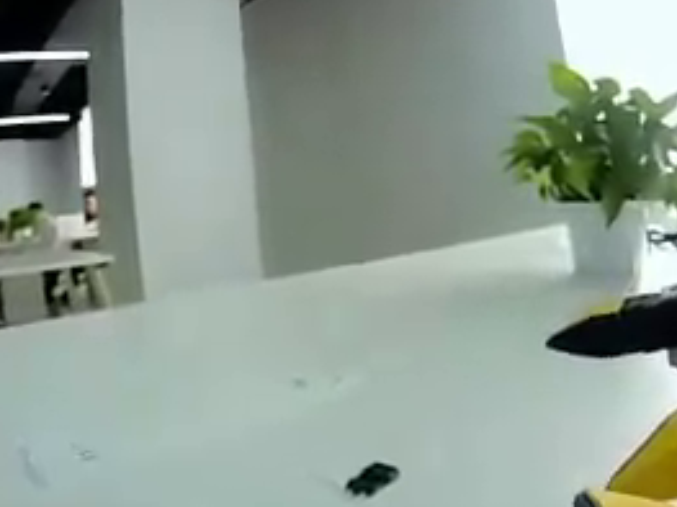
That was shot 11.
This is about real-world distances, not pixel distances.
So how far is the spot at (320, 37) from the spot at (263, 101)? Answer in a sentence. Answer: It's about 0.72 m.
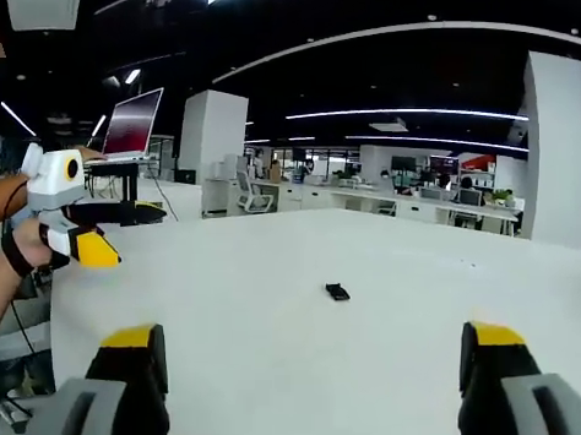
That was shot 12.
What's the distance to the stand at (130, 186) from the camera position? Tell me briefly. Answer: About 0.88 m.
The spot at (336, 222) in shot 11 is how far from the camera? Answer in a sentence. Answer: The camera is 3.44 m from the spot at (336, 222) in shot 11.
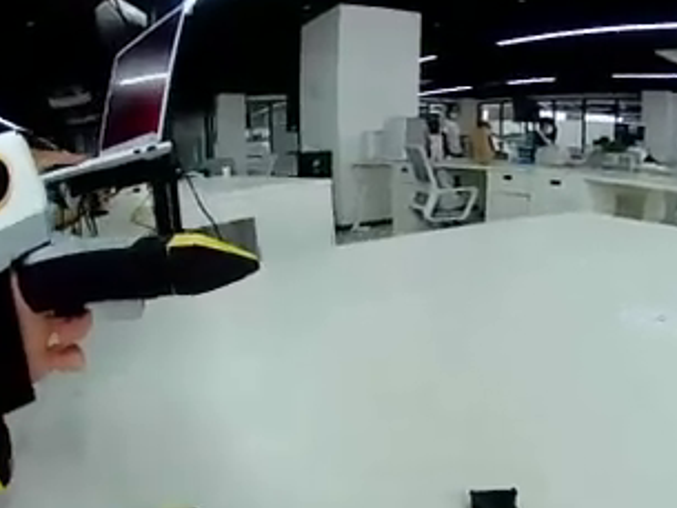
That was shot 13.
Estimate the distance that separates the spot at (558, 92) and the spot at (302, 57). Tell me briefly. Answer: Approximately 3.05 m.
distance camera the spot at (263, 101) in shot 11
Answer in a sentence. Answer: That's 3.77 m.
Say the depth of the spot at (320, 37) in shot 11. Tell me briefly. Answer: Maybe 3.27 m.
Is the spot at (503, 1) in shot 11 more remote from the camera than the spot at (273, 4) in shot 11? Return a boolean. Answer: false
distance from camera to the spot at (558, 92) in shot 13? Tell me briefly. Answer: Close to 4.76 m.
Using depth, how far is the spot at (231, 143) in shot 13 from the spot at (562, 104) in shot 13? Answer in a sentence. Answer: The distance is about 3.98 m.
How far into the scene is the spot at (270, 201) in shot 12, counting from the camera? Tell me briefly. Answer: Around 3.51 m.
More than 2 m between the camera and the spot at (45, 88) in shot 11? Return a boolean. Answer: true
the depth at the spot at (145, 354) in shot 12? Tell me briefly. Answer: 0.07 m or so.
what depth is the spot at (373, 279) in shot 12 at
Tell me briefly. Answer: Close to 0.37 m.
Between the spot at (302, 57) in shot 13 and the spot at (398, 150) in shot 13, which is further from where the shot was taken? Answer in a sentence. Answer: The spot at (302, 57) in shot 13 is further away.
